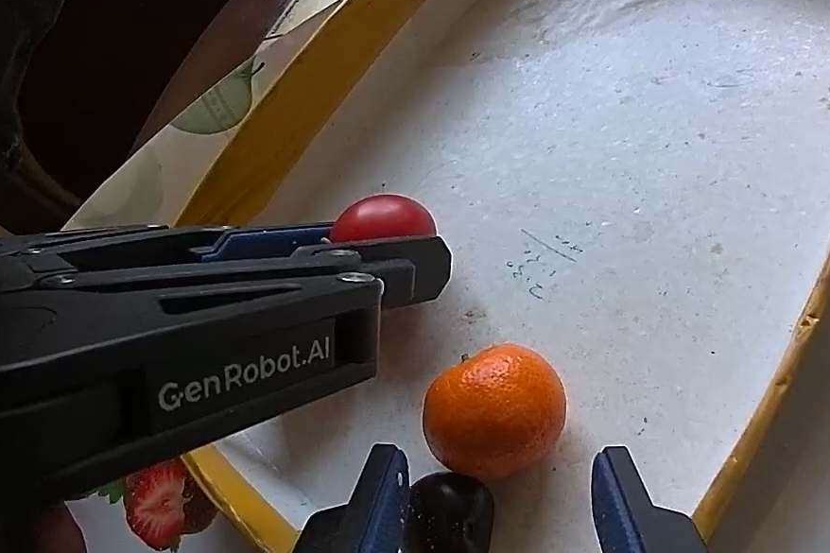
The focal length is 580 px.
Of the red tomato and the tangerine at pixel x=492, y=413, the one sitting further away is the red tomato.
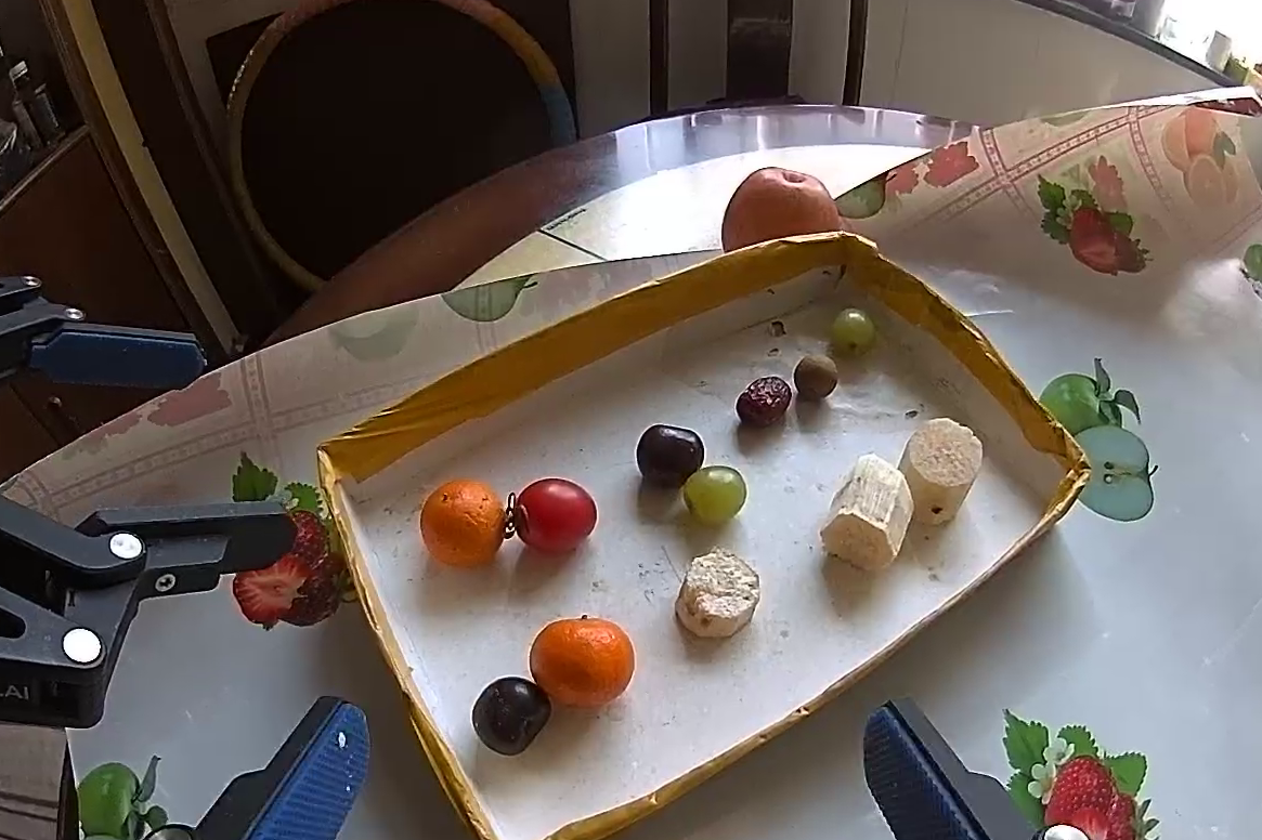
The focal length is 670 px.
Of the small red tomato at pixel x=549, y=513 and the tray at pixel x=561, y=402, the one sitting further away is the tray.
